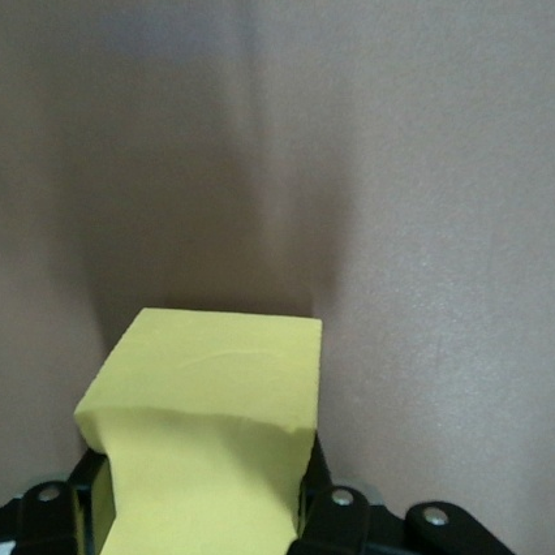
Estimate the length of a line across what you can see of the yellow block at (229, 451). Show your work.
True size: about 5.7 cm
Edges: (88, 444), (308, 455)
Size in pixels = sqrt((308 - 88)^2 + (455 - 444)^2) = 220 px
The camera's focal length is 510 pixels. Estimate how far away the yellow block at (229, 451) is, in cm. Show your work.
Depth = focal length * true size / size in pixels = 510 * 5.7 / 220 = 13.2 cm
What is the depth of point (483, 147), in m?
0.15
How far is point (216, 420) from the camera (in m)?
0.12
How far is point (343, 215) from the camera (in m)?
0.17
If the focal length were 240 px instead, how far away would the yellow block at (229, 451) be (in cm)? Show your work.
Depth = focal length * true size / size in pixels = 240 * 5.7 / 220 = 6.2 cm
